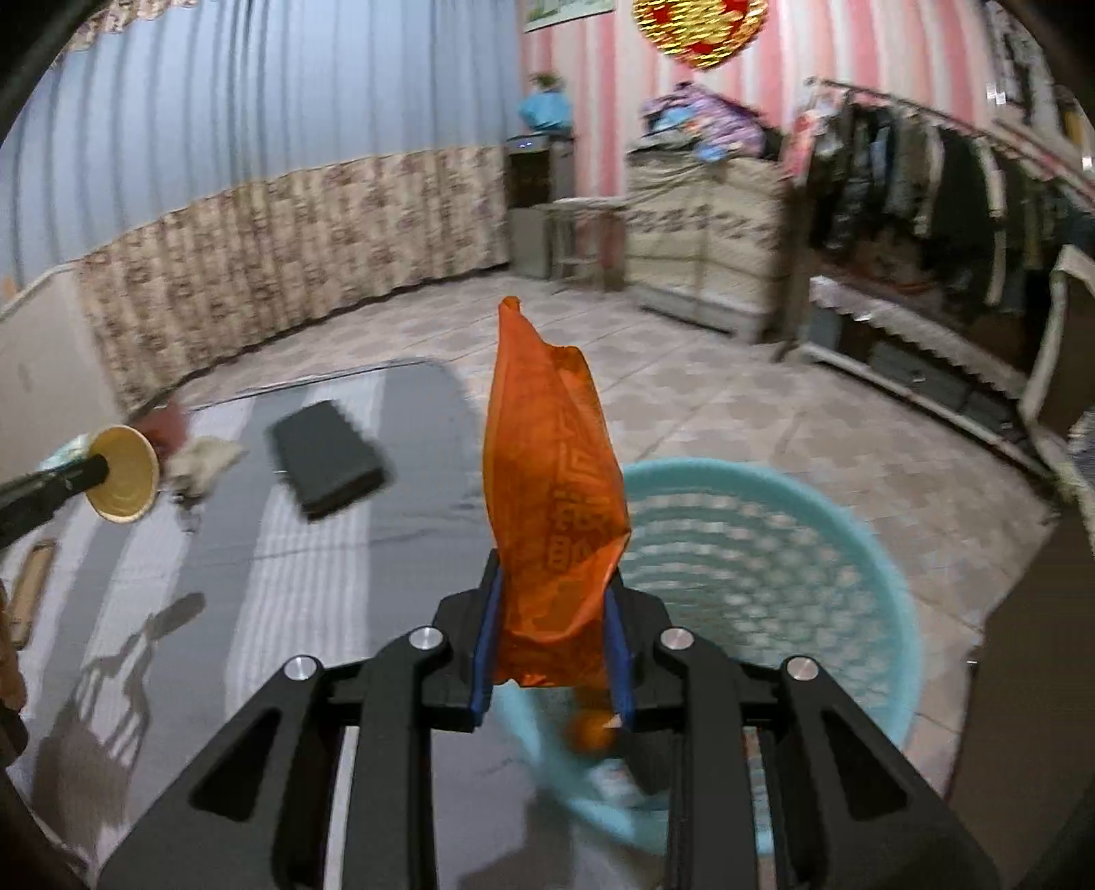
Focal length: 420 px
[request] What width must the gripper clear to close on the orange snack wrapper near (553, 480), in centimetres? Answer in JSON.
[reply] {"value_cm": 3.4}
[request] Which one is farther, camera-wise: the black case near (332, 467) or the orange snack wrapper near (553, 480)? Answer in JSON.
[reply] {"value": "black case"}
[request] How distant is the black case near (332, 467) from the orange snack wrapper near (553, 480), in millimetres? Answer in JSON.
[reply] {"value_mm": 262}
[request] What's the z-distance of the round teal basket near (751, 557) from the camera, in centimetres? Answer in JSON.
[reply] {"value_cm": 29.5}
